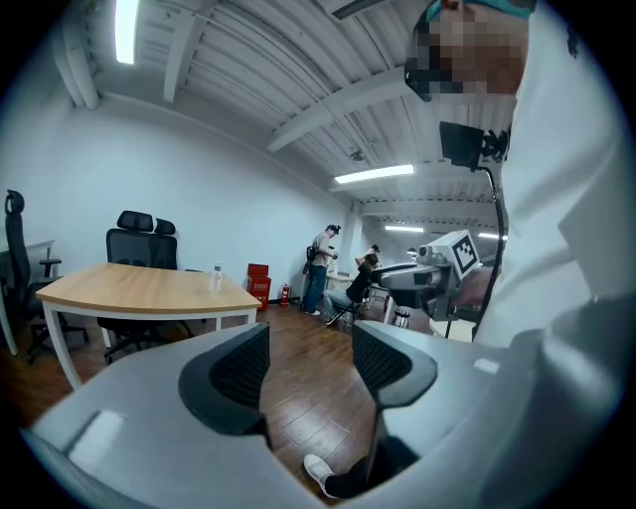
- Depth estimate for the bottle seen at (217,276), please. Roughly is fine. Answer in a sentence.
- From where the picture was taken, the bottle seen at (217,276) is about 770 mm away.
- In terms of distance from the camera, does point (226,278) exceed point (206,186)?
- no
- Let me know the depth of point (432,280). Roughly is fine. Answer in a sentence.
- Point (432,280) is at a depth of 166 mm.
